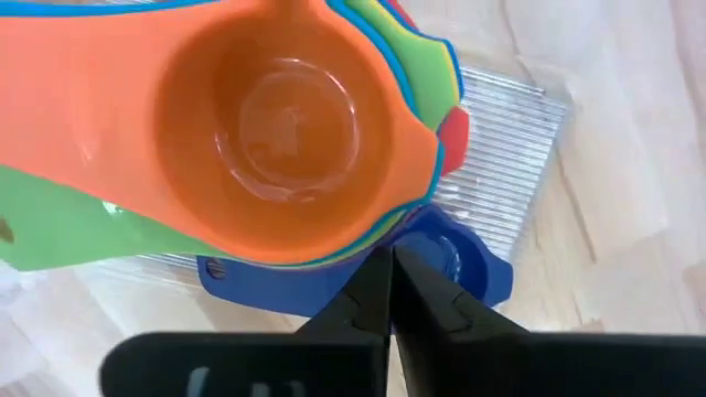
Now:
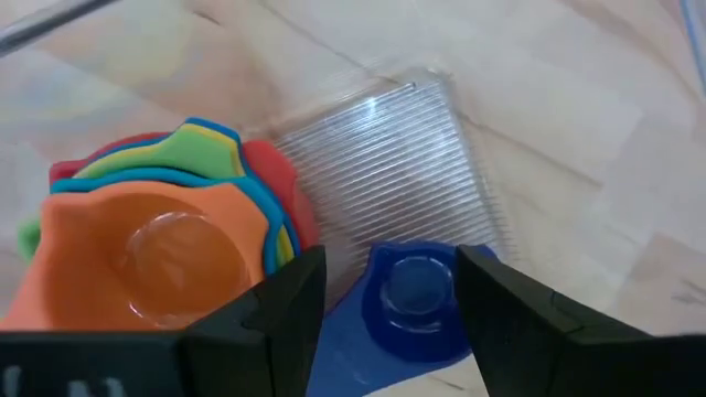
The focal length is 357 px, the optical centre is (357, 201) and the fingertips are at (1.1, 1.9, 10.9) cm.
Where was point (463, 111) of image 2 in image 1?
[561, 149]
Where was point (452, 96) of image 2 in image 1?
[567, 129]
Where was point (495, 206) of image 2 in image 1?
[522, 236]
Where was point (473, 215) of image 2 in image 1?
[502, 232]
